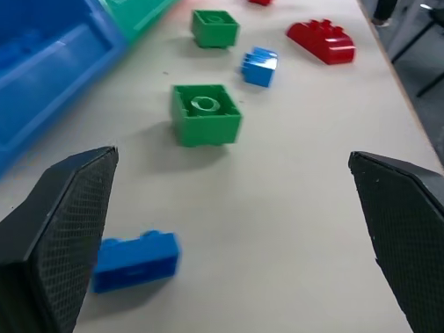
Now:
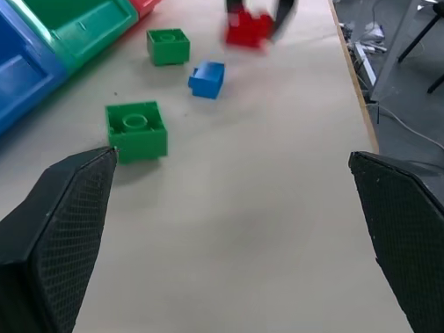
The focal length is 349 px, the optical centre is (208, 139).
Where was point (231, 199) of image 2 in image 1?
[305, 192]
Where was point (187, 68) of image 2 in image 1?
[235, 53]
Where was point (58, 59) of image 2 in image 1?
[120, 31]
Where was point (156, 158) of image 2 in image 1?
[221, 144]
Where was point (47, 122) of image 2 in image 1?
[101, 97]
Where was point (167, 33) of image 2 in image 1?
[214, 15]
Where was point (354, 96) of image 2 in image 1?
[399, 96]
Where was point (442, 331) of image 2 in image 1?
on the gripper
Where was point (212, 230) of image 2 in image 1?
[293, 222]
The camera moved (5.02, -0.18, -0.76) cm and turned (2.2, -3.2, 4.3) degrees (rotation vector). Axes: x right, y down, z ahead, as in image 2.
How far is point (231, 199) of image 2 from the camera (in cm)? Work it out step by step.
Match in image 1: (305, 192)
Lens distortion: small
With the camera's turn undone = (305, 192) rotated by (-2.2, 3.2, -4.3) degrees = (331, 198)
Shift in x = 331 - 231 = 100 px
Pixels from centre = 331 - 208 = 123 px
Depth = (focal length * move right - pixels from centre * move ahead) / shift = (349 * 5.02 - 123 * (-0.76)) / 100 = (1751.98 - (-93.48)) / 100 = 1845.46 / 100 = 18.5 cm
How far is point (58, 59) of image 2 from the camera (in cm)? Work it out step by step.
Match in image 1: (120, 31)
Lens distortion: small
With the camera's turn undone = (120, 31) rotated by (-2.2, 3.2, -4.3) degrees = (134, 53)
Shift in x = 134 - 58 = 76 px
Pixels from centre = 134 - 208 = -74 px
Depth = (focal length * move right - pixels from centre * move ahead) / shift = (349 * 5.02 - (-74) * (-0.76)) / 76 = (1751.98 - 56.24) / 76 = 1695.74 / 76 = 22.3 cm
